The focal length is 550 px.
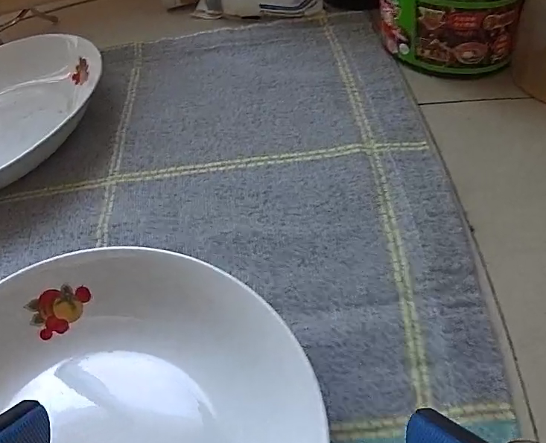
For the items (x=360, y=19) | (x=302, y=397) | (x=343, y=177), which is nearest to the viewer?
(x=302, y=397)

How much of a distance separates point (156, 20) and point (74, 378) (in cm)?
32.9

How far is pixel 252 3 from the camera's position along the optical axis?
0.401 meters

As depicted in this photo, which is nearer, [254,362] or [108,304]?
[254,362]

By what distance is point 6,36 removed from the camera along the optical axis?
474 mm

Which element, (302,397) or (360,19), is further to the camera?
(360,19)

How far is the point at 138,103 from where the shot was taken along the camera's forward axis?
35.5 cm

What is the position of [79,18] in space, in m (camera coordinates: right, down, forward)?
(-0.176, -0.194, 0.473)

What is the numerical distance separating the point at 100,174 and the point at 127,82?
0.321 ft

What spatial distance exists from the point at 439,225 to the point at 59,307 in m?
0.177

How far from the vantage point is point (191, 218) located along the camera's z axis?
0.909ft

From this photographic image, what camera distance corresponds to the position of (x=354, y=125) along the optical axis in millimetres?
311

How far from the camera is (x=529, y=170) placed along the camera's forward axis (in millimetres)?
279

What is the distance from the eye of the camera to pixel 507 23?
1.025ft

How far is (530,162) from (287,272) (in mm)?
152

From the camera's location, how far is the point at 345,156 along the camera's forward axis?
0.294 metres

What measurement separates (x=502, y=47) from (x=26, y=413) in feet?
1.099

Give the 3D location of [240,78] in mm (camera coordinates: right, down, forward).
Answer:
(-21, -95, 358)

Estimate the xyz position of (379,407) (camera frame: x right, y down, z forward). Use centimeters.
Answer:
(4.1, 7.0, 20.0)

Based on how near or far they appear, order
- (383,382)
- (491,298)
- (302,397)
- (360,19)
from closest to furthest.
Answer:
(302,397), (383,382), (491,298), (360,19)

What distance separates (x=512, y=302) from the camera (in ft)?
0.741

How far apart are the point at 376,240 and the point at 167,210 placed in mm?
106

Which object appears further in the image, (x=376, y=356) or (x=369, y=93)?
(x=369, y=93)
